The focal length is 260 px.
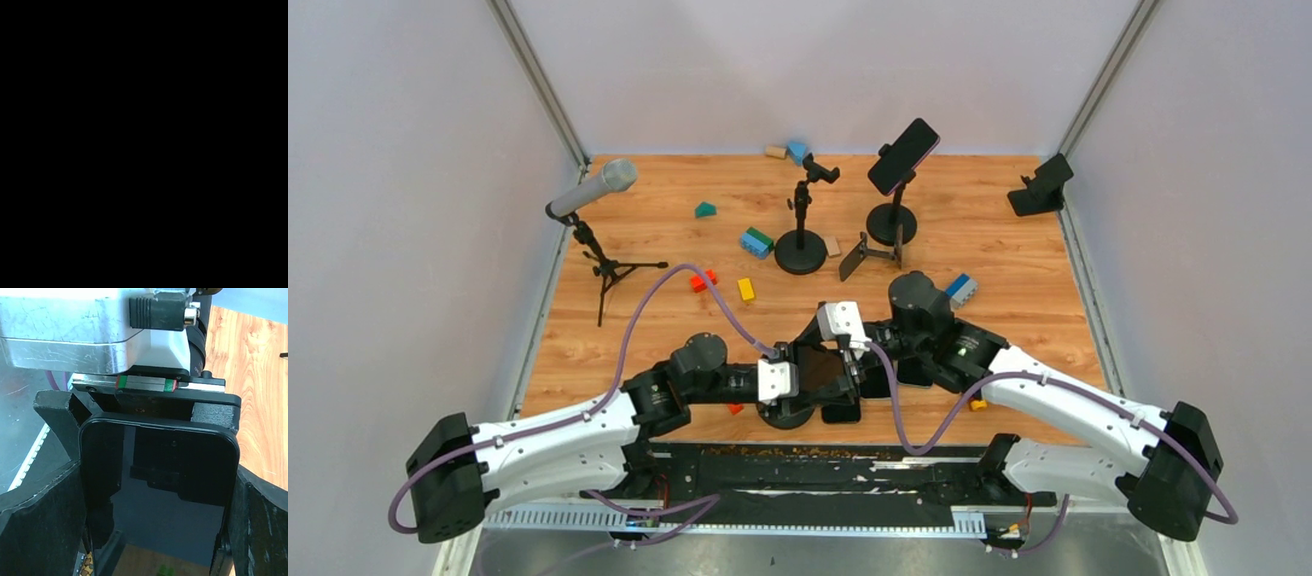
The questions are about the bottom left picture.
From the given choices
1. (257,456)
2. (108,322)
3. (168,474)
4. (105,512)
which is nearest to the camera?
(108,322)

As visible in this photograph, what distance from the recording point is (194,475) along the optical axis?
112 mm

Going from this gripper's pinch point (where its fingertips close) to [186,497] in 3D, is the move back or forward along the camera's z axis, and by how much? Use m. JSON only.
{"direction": "back", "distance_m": 0.031}

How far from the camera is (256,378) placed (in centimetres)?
48.6

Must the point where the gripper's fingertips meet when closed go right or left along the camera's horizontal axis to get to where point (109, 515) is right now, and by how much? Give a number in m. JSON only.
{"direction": "left", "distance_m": 0.025}

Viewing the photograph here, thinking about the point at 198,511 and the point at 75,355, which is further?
the point at 198,511

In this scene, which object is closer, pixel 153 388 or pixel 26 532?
pixel 26 532

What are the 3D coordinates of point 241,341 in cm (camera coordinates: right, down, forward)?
(21.0, -19.4, 53.5)

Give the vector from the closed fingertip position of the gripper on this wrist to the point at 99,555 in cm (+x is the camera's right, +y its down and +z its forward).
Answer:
(-3.4, 5.5, 0.4)

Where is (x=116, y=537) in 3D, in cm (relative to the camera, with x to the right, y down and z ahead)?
(-1.5, 5.8, 14.4)

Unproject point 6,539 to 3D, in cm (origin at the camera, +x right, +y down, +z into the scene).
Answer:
(-3.8, 3.0, 7.4)

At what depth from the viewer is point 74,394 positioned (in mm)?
136

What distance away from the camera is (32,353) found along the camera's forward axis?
8.4cm

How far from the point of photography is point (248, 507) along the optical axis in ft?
0.30

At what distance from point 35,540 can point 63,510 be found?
22 mm

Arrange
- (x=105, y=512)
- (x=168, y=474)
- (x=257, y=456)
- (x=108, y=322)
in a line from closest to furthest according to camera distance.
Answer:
(x=108, y=322) → (x=168, y=474) → (x=105, y=512) → (x=257, y=456)

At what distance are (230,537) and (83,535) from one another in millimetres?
80

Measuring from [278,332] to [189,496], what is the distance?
58.2cm

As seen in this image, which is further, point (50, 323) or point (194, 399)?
point (194, 399)

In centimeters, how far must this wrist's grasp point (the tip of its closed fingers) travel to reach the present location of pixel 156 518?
3.3

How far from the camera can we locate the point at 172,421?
0.11 meters

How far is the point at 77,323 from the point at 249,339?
0.56 m

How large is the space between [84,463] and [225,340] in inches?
19.83

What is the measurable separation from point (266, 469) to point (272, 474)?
12 mm

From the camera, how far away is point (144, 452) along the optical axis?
112 mm

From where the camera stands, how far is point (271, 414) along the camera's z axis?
0.45 meters

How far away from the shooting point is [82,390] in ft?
0.47
